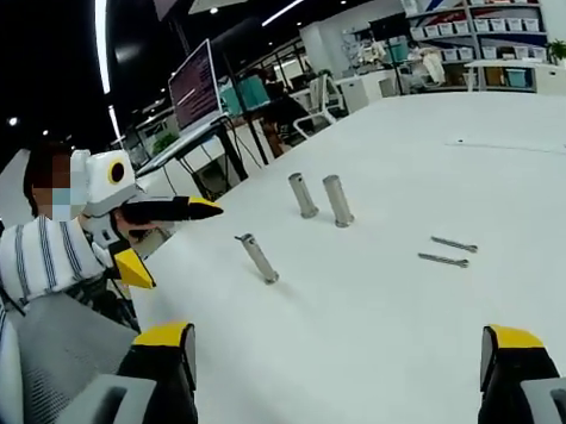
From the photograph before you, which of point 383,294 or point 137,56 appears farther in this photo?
point 137,56

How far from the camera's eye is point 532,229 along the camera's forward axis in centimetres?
16.1

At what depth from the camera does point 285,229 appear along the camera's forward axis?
36.6 cm

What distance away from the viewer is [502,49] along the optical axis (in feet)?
8.129

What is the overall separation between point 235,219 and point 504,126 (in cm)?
59.7

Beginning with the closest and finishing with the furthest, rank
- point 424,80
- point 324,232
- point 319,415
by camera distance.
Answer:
1. point 319,415
2. point 324,232
3. point 424,80

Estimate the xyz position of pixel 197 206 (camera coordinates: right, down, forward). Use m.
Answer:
(-0.110, -0.007, 0.310)

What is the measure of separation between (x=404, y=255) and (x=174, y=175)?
1.880m

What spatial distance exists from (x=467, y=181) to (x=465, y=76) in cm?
512.3

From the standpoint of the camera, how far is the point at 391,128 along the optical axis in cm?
58.7

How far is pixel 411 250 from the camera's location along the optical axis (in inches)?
8.92

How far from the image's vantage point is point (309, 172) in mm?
522

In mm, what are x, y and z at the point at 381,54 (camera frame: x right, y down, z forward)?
(1539, -2689, 3411)

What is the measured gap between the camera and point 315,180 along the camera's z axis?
1.548 ft

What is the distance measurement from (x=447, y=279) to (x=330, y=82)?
133.75 inches

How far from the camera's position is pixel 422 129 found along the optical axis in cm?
50.2

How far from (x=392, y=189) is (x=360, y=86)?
322.9cm

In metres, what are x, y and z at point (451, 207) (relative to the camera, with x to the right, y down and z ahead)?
(0.195, -0.006, 0.249)

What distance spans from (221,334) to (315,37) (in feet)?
21.097

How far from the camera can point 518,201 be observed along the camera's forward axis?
0.650 ft

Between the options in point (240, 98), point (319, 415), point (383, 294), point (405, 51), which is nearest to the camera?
point (319, 415)

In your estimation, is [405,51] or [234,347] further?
[405,51]
